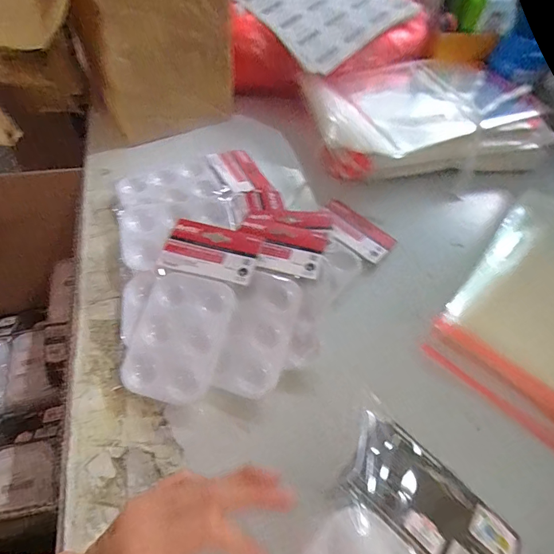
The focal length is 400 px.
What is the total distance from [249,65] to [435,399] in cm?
56.2

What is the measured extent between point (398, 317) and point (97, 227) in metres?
0.381

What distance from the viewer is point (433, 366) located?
41.2 centimetres

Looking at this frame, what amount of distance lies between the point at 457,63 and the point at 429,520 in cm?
73.3

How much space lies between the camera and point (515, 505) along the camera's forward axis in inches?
13.27

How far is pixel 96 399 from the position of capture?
1.200 feet

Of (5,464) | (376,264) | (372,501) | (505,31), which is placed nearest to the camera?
(372,501)

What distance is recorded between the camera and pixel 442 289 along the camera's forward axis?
47.6cm

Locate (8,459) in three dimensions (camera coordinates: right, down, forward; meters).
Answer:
(-0.399, 0.272, 0.573)

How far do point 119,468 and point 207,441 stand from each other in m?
0.076

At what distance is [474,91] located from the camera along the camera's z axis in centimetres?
75.1

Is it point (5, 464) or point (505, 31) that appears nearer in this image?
point (5, 464)

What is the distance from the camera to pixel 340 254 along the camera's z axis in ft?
1.486

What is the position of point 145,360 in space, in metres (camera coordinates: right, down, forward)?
(-0.125, 0.080, 0.373)

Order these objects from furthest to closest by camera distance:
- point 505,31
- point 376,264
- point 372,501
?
point 505,31, point 376,264, point 372,501

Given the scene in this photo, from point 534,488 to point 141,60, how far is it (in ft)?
2.163

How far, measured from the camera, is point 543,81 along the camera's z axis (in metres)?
0.708

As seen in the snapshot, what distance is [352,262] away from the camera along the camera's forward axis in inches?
18.15

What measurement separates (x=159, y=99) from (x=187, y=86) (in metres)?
0.052

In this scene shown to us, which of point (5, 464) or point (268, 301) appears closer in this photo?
point (268, 301)

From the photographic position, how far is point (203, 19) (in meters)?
0.571

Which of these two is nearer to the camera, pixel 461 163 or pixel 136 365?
pixel 136 365

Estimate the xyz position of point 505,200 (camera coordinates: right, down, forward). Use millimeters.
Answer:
(326, -107, 586)
